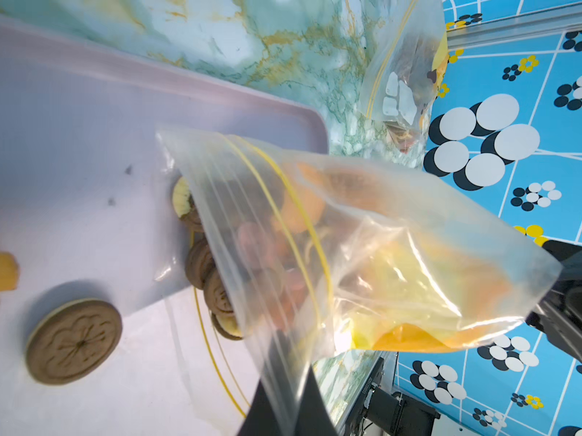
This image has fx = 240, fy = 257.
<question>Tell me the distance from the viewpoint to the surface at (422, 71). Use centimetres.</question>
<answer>34.1 centimetres</answer>
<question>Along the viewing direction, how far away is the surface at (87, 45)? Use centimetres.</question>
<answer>8.7 centimetres</answer>
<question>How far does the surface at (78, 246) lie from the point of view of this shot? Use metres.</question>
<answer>0.101 metres</answer>
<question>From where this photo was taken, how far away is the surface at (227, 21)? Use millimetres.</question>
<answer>138 millimetres</answer>
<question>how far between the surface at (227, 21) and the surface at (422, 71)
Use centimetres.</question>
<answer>31.2 centimetres</answer>
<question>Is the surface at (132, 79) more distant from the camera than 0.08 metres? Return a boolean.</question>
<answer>True</answer>
